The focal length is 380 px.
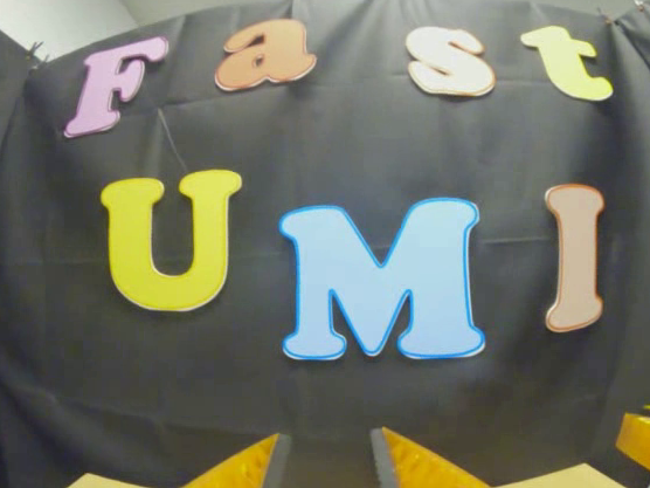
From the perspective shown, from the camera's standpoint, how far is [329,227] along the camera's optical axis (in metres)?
0.744

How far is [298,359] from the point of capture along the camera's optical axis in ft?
2.336

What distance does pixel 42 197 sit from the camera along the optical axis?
786 millimetres

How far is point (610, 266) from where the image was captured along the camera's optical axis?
0.712 m

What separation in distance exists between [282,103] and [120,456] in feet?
3.499

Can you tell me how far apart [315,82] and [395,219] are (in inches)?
16.24

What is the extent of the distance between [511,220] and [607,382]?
0.548 metres

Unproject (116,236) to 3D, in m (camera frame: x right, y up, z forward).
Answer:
(-0.482, 0.023, 0.759)

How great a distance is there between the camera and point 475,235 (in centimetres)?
73.2

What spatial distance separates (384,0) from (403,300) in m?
0.921

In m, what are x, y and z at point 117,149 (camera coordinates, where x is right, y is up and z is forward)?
(-0.516, 0.274, 0.793)

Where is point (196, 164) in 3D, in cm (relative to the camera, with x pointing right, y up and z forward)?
(-28.5, 20.4, 77.6)

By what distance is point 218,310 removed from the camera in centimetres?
73.1

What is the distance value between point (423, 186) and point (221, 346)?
0.569 m

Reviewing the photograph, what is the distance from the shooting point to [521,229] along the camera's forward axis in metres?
0.731

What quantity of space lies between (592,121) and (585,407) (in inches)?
33.64

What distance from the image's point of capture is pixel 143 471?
0.681m

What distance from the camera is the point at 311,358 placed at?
2.333 feet
